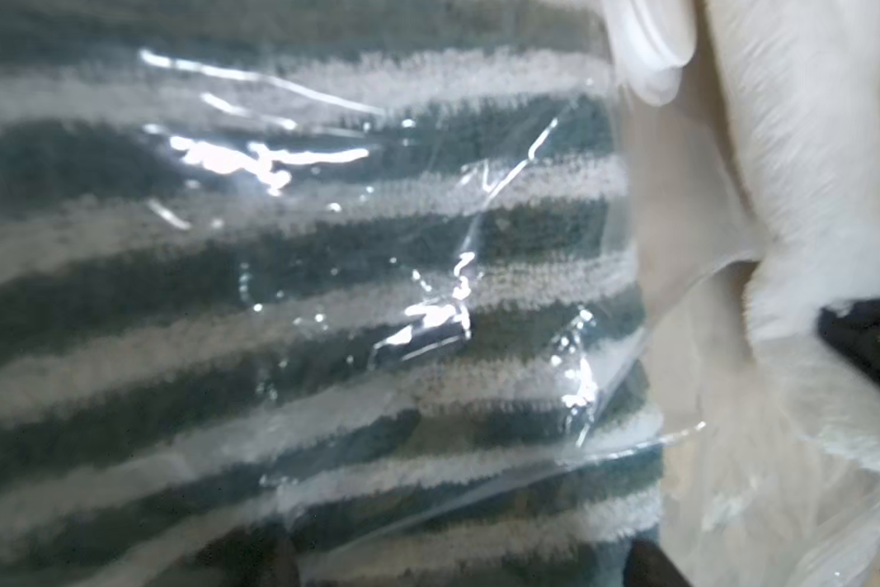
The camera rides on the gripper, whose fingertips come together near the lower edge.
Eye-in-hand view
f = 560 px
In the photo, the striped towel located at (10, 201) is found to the left of the gripper.
